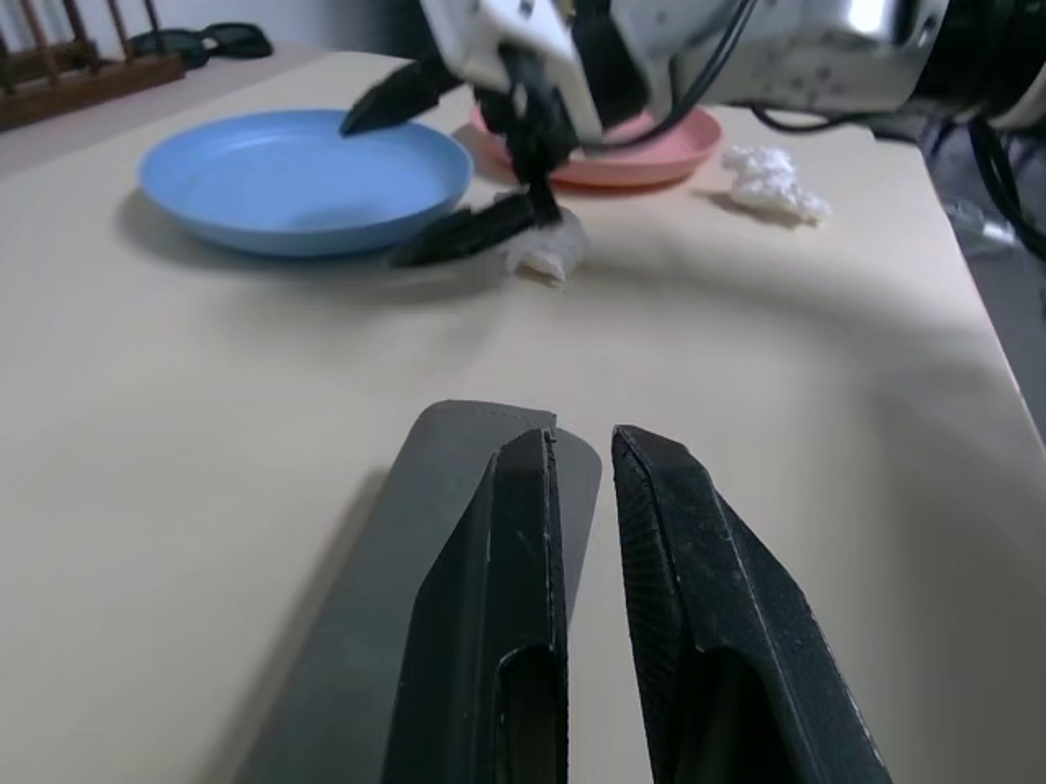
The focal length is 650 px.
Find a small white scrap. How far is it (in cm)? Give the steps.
Position in the image: (768, 187)
Endpoints: (770, 212), (785, 150)
Apparent size = sqrt((785 - 770)^2 + (212 - 150)^2) = 64 px
Actual size ≈ 4.4 cm
Distance = focal length * actual size / apparent size = 650 * 4.4 / 64 = 44.7 cm
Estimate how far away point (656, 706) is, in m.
0.07
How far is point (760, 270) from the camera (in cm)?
37.4
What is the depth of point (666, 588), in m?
0.06
